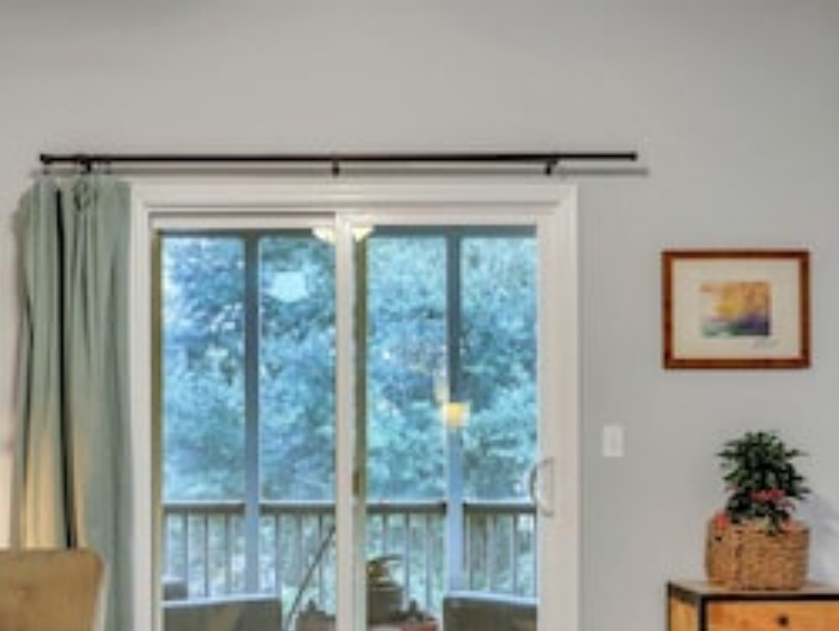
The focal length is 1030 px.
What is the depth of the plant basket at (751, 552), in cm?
341.2
